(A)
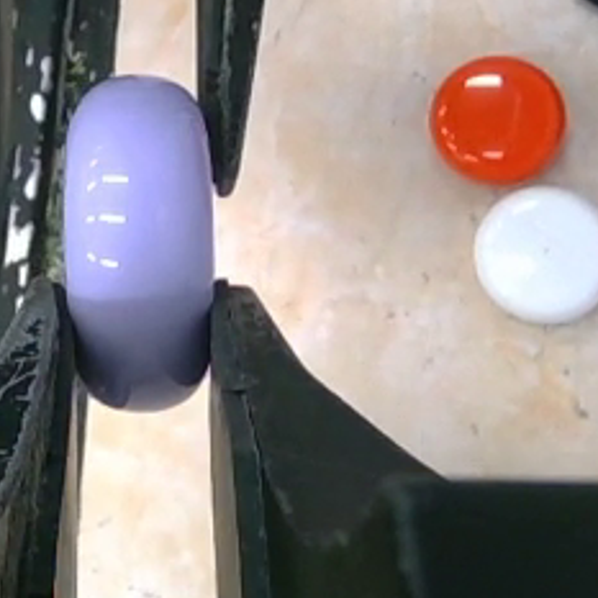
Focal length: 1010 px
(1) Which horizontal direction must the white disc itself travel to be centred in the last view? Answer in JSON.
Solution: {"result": "left"}
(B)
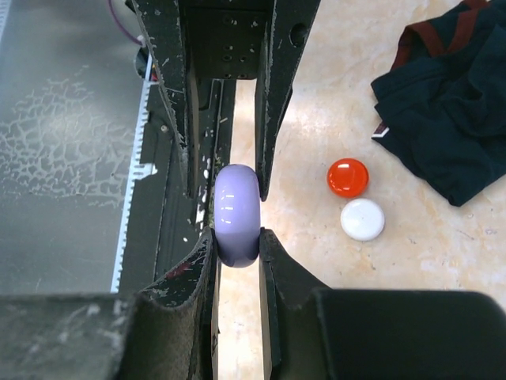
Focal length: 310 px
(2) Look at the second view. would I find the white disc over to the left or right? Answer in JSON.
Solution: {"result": "right"}
